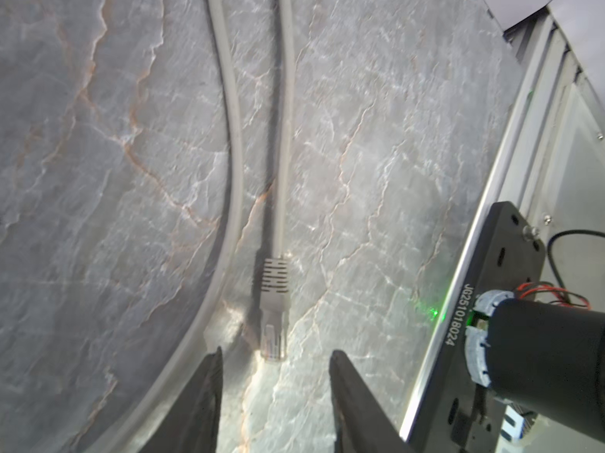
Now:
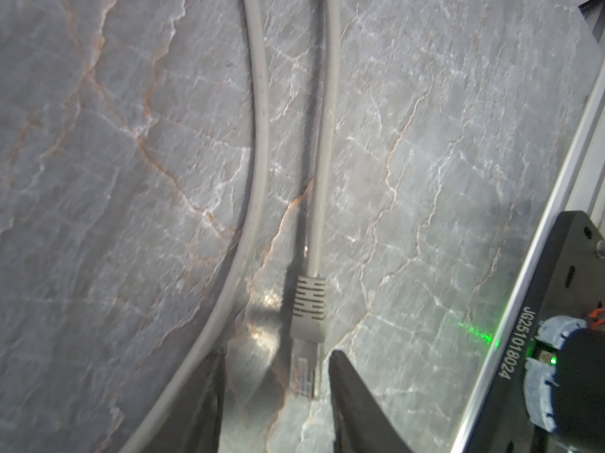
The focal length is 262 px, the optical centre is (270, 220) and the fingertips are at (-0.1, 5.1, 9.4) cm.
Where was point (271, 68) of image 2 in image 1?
[238, 85]
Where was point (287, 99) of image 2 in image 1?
[252, 111]
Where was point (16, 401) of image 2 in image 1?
[23, 369]
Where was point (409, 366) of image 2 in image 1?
[366, 335]
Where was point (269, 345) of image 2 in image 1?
[242, 317]
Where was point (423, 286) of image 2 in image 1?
[375, 267]
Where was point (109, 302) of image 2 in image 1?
[102, 283]
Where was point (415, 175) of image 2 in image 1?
[365, 173]
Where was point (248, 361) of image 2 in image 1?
[224, 332]
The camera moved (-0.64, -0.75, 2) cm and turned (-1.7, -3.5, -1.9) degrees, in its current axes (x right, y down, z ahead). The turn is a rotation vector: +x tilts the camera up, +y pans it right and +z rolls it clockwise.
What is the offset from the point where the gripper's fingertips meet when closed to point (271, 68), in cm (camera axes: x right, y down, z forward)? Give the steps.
Match in image 1: (238, 85)
Lens distortion: small
Without the rotation = (238, 85) rotated by (1.7, 3.5, 1.9) degrees = (258, 75)
Parallax in x = 258 - 271 = -13 px
Pixels from centre = 258 - 270 = -12 px
Depth = (focal length * move right - pixels from centre * move ahead) / parallax = (262 * (-0.64) - (-12) * 2) / (-13) = (-167.68 - (-24)) / (-13) = -143.68 / (-13) = 11.1 cm
Right of the camera ~ 0.1 cm
Down from the camera ~ -6.0 cm
From the fingertips = (right, down, depth) - fingertips = (0.1, -6.0, 11.1) - (-0.1, 5.1, 9.4) = (0.2, -11.1, 1.7) cm
Is that point where the fingertips would close? no
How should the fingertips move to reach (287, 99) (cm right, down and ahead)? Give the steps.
Match in image 1: (252, 111)
Lens distortion: small
Without the rotation = (252, 111) rotated by (1.7, 3.5, 1.9) degrees = (272, 102)
Parallax in x = 272 - 287 = -15 px
Pixels from centre = 272 - 270 = 2 px
Depth = (focal length * move right - pixels from centre * move ahead) / parallax = (262 * (-0.64) - 2 * 2) / (-15) = (-167.68 - 4) / (-15) = -171.68 / (-15) = 11.4 cm
Right of the camera ~ 0.8 cm
Down from the camera ~ -5.0 cm
From the fingertips = (right, down, depth) - fingertips = (0.8, -5.0, 11.4) - (-0.1, 5.1, 9.4) = (0.9, -10.1, 2.0) cm
Is that point where the fingertips would close? no
